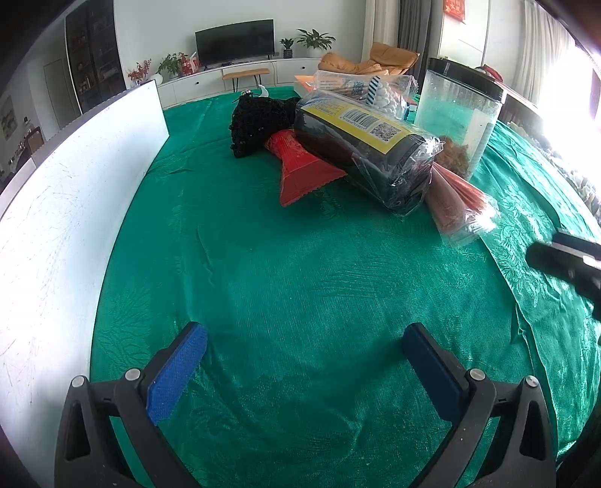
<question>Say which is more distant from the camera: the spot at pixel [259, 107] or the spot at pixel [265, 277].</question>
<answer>the spot at pixel [259, 107]</answer>
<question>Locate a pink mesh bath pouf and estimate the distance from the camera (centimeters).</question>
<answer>not in frame</answer>
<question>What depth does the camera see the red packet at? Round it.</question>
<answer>about 14 cm</answer>
